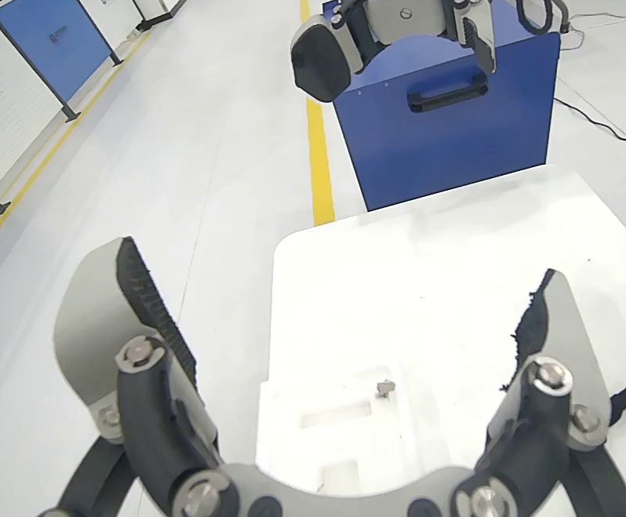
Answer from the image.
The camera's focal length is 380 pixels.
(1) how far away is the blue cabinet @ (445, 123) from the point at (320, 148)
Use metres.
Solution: Best guess: 1.42 metres.
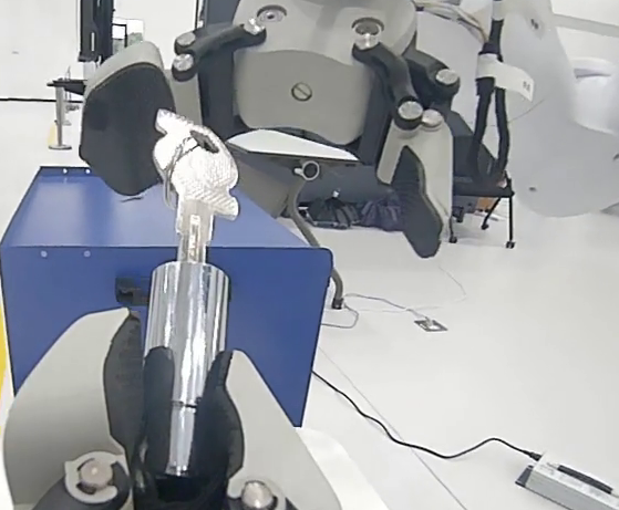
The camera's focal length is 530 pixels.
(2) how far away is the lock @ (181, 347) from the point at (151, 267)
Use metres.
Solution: Best guess: 0.52 metres.
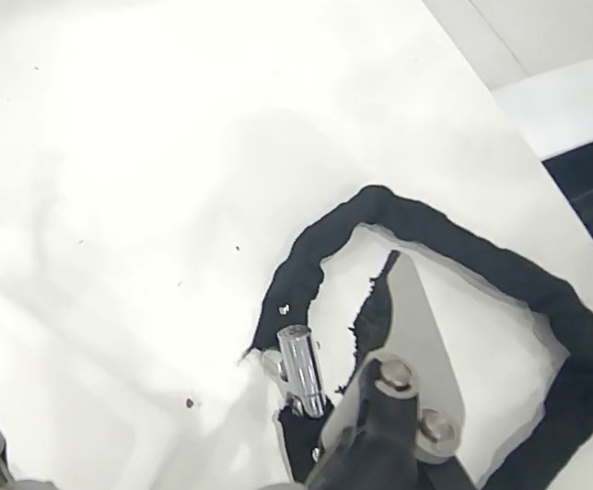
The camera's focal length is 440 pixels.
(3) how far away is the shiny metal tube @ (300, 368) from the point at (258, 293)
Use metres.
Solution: Best guess: 0.06 metres.
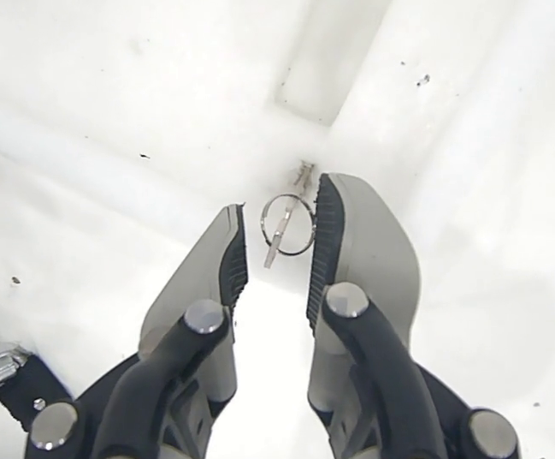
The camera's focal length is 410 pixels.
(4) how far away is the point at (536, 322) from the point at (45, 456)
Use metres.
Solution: Best guess: 0.19 metres.
